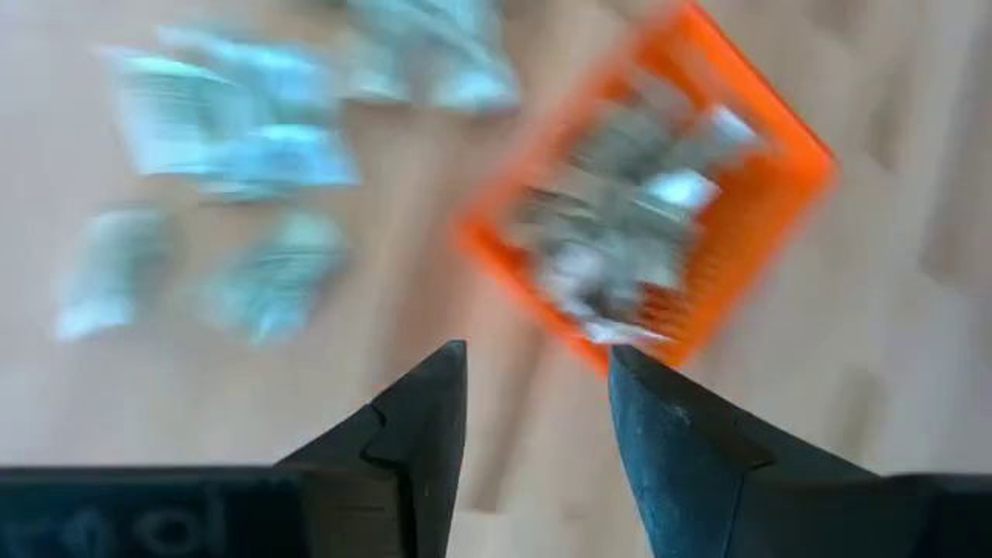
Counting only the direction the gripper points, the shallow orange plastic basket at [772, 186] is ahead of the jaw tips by 6 in.
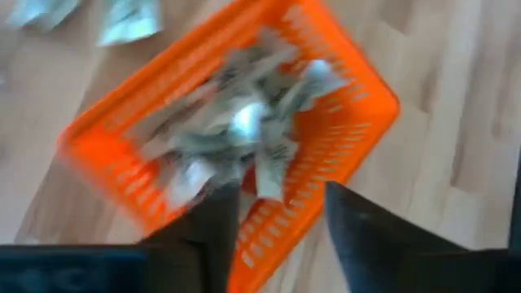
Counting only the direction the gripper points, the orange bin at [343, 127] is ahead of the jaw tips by 4 in.
